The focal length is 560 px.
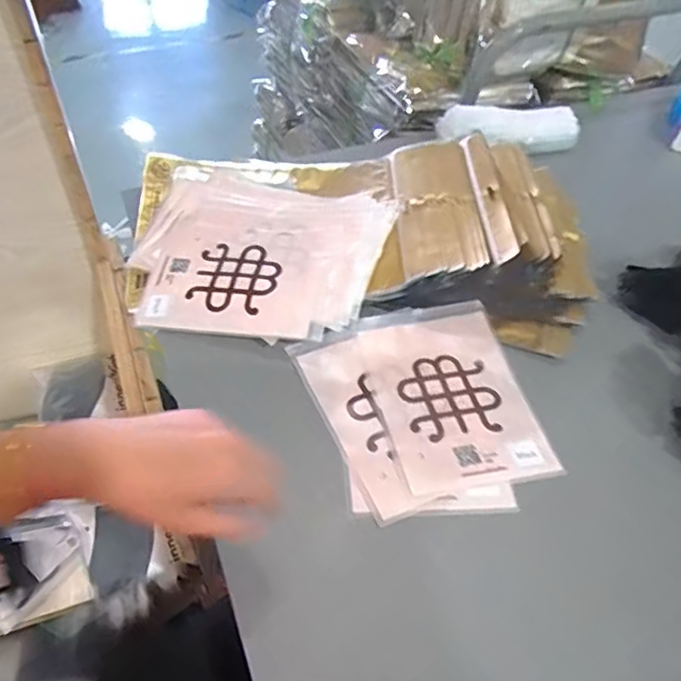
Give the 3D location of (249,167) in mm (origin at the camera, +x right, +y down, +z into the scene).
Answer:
(-128, -241, 777)

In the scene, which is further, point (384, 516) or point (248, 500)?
point (384, 516)

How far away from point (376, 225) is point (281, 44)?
91.2cm

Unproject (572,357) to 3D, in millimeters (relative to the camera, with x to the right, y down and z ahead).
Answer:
(257, 20, 636)

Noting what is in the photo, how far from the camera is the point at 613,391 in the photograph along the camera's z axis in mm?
609

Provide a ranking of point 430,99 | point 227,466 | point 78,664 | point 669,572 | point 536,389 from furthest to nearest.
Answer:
point 430,99
point 78,664
point 536,389
point 669,572
point 227,466

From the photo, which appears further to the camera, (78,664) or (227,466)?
(78,664)

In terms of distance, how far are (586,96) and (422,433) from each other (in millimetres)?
779

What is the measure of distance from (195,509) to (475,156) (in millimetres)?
564

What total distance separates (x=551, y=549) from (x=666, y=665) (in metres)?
0.111

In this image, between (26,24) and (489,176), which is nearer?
(26,24)

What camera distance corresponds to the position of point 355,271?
63.9 centimetres

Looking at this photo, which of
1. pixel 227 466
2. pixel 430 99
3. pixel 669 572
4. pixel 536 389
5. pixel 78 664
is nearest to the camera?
pixel 227 466

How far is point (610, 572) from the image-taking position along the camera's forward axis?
19.31 inches

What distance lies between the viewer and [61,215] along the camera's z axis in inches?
25.90

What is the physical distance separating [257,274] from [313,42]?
767 millimetres

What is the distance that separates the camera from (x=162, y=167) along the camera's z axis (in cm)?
74.6

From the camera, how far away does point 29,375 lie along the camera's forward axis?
2.754 ft

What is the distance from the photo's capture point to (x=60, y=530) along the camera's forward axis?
0.787m

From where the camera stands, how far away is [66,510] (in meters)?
0.774

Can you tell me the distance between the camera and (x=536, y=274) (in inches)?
24.98

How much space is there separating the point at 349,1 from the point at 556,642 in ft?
3.954

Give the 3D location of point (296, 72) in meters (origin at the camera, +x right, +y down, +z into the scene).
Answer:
(-0.106, -0.628, 1.324)
